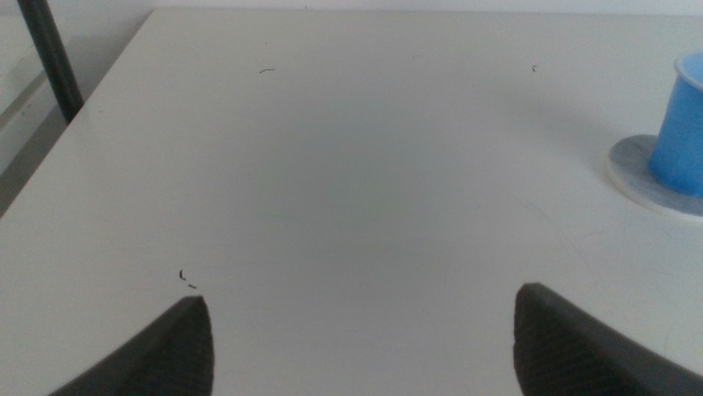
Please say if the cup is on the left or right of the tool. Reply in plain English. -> To grasp the cup, the jaws have to slide right.
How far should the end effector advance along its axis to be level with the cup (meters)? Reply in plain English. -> In the pointing direction, the distance still to close between the jaws and the cup is 0.210 metres.
